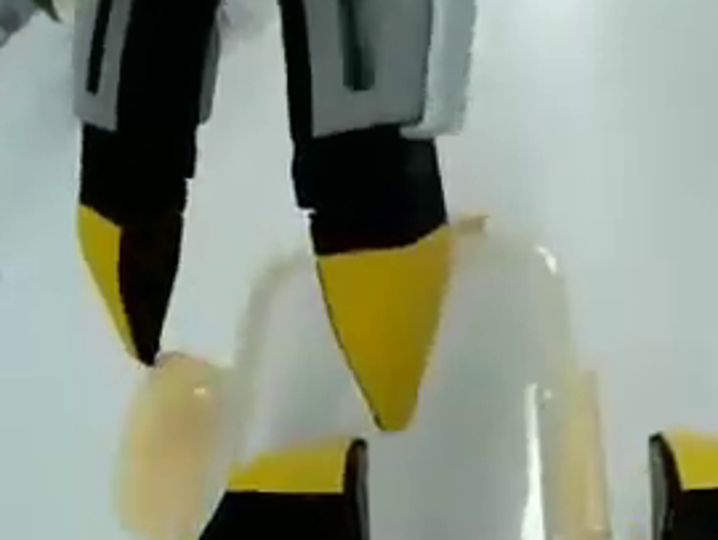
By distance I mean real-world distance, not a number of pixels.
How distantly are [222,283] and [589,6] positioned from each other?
34.8cm

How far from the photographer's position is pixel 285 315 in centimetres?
28.4

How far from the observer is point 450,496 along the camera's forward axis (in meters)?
0.20

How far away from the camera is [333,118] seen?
10.2cm

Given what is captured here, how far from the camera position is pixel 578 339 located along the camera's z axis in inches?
8.92

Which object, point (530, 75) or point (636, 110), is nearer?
point (636, 110)

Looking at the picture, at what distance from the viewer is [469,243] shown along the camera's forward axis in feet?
0.91

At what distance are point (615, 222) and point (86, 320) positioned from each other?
0.31 m

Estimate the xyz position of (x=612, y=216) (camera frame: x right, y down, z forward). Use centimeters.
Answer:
(12.5, -2.5, 26.0)

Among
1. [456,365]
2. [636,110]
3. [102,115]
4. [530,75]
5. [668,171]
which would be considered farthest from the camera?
[530,75]

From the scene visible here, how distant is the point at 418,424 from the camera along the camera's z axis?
0.23m

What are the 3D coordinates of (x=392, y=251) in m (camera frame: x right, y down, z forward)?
(0.006, -0.003, 0.106)

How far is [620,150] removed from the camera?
0.937 feet

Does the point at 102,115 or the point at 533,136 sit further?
the point at 533,136

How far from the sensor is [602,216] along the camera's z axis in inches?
10.31

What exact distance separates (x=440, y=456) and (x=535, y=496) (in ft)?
0.13

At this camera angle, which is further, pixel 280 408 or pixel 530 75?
pixel 530 75

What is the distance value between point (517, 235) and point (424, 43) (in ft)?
0.62

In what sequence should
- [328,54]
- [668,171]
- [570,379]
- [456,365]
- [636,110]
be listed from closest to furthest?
[328,54]
[570,379]
[456,365]
[668,171]
[636,110]

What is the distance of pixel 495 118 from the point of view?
332 millimetres

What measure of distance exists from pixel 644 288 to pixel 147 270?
0.20 metres

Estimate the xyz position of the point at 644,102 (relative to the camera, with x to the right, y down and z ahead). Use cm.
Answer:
(17.3, -10.2, 30.3)

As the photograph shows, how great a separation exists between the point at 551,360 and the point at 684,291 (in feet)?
0.23
